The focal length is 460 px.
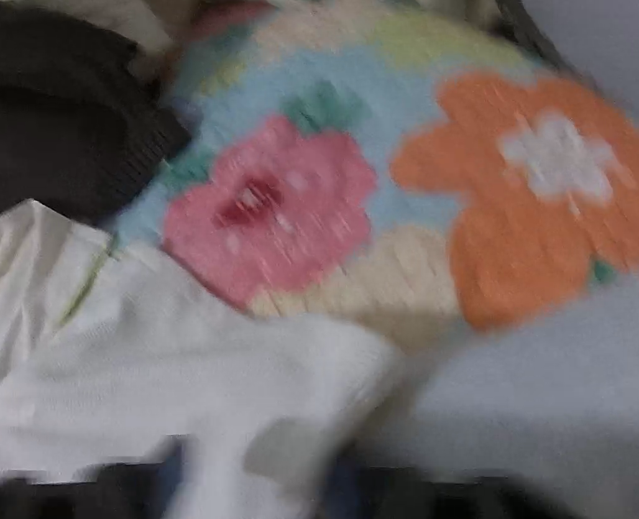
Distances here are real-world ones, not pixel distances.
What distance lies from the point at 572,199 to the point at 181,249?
0.728 feet

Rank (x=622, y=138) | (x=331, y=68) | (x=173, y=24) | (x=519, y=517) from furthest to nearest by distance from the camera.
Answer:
(x=173, y=24) > (x=331, y=68) > (x=622, y=138) > (x=519, y=517)

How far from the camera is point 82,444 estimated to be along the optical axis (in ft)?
0.62

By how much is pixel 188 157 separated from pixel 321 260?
0.18 meters

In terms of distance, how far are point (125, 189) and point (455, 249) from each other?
0.28 meters

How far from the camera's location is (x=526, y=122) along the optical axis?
222 mm

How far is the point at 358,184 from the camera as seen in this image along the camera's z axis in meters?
0.25

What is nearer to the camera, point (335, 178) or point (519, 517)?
point (519, 517)

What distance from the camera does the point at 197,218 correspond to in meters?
0.29

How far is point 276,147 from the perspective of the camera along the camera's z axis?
30.1 centimetres

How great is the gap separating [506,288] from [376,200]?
0.09 metres

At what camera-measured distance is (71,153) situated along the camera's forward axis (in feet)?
1.19

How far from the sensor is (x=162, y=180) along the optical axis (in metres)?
0.35

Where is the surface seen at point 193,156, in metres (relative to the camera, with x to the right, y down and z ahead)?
(-0.095, -0.082, 0.347)

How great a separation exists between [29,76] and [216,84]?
0.17 metres

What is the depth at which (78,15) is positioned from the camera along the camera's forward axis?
36.9 centimetres

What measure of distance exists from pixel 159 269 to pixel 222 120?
0.484 feet

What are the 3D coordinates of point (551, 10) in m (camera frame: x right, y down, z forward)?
(0.384, -0.417, 0.611)

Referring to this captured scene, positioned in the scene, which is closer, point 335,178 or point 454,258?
point 454,258

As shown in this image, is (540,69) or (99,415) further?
(540,69)

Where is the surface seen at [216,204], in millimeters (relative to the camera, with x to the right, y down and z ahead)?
(-65, -36, 293)

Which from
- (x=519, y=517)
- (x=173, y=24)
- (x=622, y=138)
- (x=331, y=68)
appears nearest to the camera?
(x=519, y=517)

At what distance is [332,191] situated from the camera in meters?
0.26
